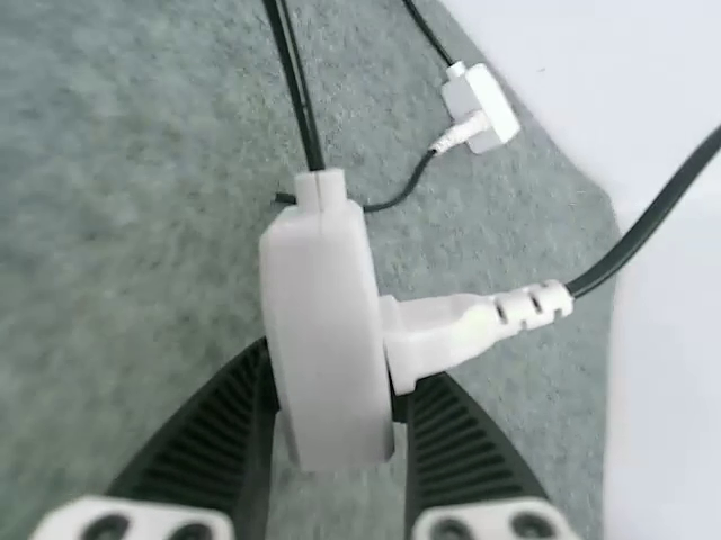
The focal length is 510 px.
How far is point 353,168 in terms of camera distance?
0.268 m

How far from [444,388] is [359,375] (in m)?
0.019

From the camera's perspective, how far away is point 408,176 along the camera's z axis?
300 mm

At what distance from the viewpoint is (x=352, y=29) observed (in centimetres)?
28.5

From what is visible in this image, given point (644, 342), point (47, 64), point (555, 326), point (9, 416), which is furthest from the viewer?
point (644, 342)

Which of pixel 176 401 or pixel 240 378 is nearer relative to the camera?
pixel 240 378

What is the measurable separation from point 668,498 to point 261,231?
406 millimetres

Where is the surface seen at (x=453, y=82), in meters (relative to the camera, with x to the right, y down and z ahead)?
(0.053, -0.122, 0.331)

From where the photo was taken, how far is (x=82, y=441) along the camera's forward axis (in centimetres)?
16.2

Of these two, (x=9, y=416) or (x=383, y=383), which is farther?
(x=9, y=416)

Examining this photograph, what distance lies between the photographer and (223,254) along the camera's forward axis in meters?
0.207

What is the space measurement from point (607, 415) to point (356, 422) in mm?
403

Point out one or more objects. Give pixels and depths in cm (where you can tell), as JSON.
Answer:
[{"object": "white outlet socket", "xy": [325, 304], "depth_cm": 10.5}, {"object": "white two-prong plug", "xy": [451, 324]}]

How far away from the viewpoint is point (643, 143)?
443 mm

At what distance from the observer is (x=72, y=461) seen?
159 mm

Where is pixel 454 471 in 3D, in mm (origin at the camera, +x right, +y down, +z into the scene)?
(14, 35, 87)

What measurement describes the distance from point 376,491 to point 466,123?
22.2cm

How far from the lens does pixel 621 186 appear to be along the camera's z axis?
49.2 centimetres
